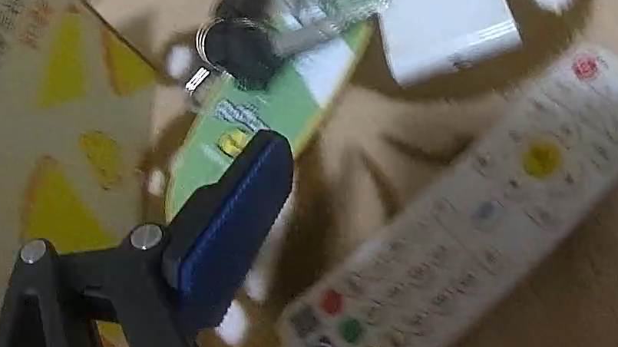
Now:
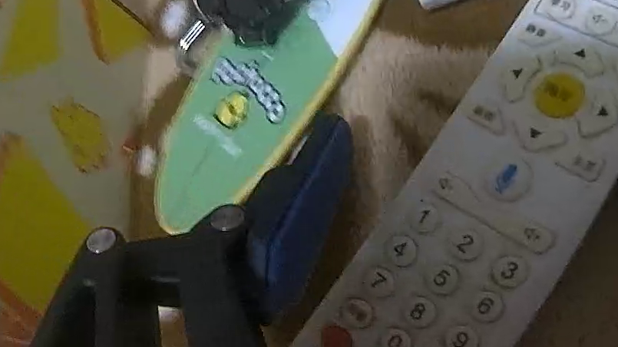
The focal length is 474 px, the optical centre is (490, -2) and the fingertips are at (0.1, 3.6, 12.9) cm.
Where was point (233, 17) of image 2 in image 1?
[233, 66]
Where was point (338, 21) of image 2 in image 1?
[321, 77]
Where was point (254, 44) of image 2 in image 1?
[251, 89]
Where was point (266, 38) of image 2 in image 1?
[261, 85]
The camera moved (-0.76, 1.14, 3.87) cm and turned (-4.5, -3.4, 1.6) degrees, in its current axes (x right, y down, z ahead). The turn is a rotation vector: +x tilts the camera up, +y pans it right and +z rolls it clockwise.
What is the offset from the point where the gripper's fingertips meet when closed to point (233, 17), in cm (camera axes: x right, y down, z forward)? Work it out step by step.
Same point in image 1: (233, 66)
Lens distortion: too large to triangulate
Estimated depth ≈ 13.9 cm
Right of the camera ≈ -8.4 cm
Down from the camera ≈ 0.6 cm
Offset = (right, down, depth) − fingertips = (-8.4, 0.6, 13.9) − (0.1, 3.6, 12.9) = (-8.5, -3.0, 1.0) cm
Would closing now pinch that exact spot? no
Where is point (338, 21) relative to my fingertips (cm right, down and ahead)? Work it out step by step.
Same point in image 1: (321, 77)
Lens distortion: too large to triangulate
Estimated depth ≈ 14.5 cm
Right of the camera ≈ -4.8 cm
Down from the camera ≈ 0.7 cm
Offset = (right, down, depth) − fingertips = (-4.8, 0.7, 14.5) − (0.1, 3.6, 12.9) = (-4.9, -2.9, 1.6) cm
Would closing now pinch that exact spot? no
